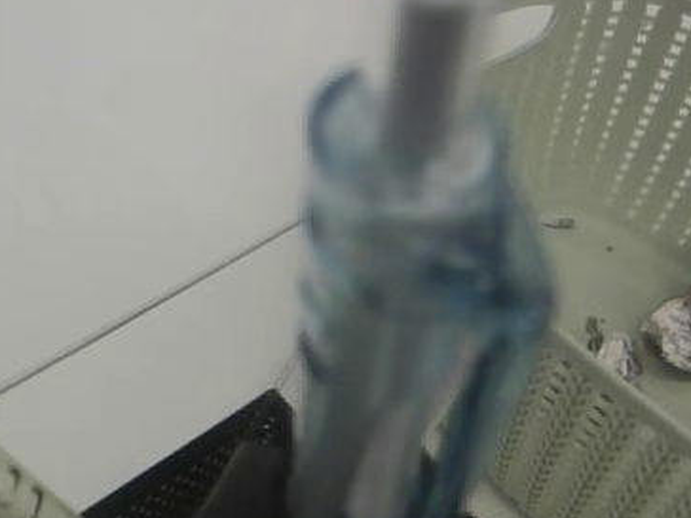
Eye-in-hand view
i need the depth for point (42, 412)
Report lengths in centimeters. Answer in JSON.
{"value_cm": 28.3}
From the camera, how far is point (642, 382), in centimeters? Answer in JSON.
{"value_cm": 31.9}
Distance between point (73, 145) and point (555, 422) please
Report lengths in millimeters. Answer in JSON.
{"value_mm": 224}
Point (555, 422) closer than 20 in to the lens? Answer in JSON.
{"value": true}
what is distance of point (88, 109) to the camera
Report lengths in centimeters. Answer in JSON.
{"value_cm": 38.2}
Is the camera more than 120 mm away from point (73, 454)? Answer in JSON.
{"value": true}
